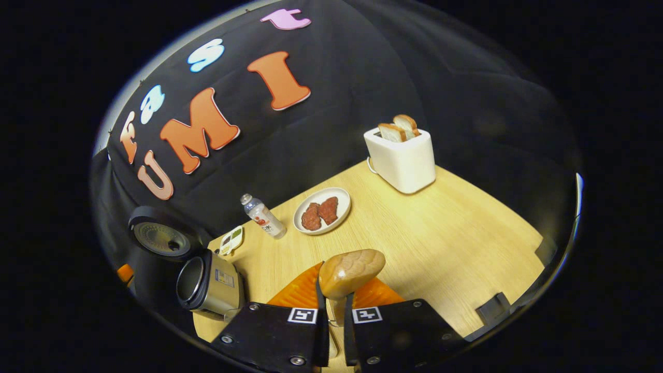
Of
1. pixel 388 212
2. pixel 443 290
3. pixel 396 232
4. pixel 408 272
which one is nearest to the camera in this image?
pixel 443 290

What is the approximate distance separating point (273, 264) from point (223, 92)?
708 millimetres

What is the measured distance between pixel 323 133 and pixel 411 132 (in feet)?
1.202

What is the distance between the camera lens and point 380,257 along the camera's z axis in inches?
3.76

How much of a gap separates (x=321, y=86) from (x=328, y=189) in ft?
1.460

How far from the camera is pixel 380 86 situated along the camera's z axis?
1.777ft

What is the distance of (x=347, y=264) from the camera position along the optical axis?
90 mm

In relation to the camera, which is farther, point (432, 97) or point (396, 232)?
point (432, 97)

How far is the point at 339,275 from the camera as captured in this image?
85 mm

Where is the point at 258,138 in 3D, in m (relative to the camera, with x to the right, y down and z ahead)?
(-0.290, -0.229, 0.567)

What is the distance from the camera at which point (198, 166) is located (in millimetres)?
541

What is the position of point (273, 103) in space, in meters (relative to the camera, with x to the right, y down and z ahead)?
(-0.219, -0.364, 0.508)

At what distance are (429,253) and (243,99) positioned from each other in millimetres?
766

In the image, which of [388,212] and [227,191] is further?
[227,191]

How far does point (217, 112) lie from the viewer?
1.505 feet

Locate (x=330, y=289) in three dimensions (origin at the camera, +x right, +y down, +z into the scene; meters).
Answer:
(-0.002, 0.070, 0.086)

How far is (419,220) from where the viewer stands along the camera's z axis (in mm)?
338

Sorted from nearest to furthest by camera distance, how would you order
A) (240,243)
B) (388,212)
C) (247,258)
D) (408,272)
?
(408,272) → (388,212) → (247,258) → (240,243)

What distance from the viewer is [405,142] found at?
13.22 inches

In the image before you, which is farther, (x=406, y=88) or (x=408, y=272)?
(x=406, y=88)

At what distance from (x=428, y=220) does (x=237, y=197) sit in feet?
2.437

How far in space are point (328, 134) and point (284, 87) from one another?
281 millimetres

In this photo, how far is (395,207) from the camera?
0.405 m
